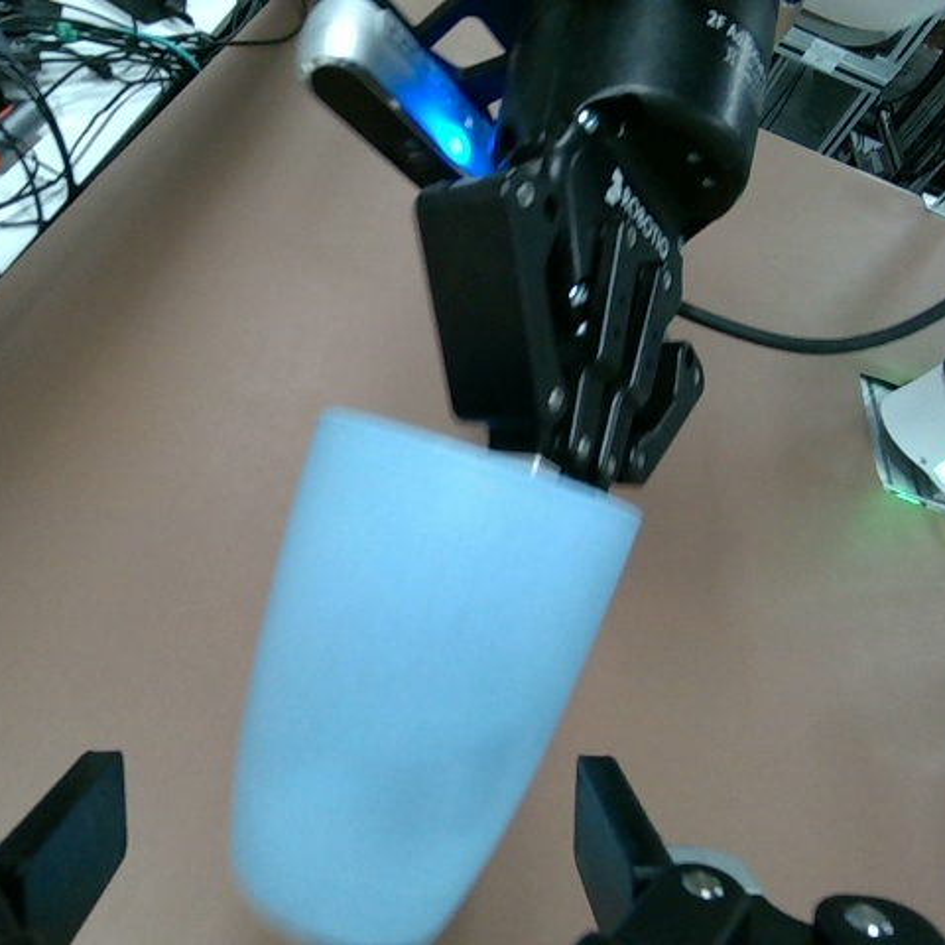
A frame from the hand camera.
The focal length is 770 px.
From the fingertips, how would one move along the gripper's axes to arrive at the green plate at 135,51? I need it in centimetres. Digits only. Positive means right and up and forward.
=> not found
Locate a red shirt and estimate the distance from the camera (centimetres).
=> no red shirt visible
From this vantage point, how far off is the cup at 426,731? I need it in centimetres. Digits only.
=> 16.2
